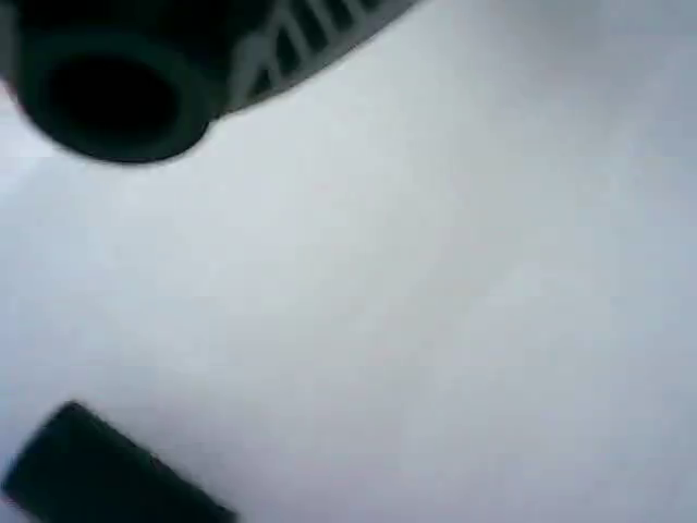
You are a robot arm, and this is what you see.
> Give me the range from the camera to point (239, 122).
approx. 208 millimetres
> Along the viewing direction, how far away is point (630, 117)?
approx. 212 millimetres
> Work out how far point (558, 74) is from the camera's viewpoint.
approx. 206 millimetres
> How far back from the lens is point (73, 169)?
approx. 211 millimetres
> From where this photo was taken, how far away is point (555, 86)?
approx. 208 millimetres
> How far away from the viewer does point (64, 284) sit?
approx. 223 millimetres
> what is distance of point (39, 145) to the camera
approx. 208 millimetres
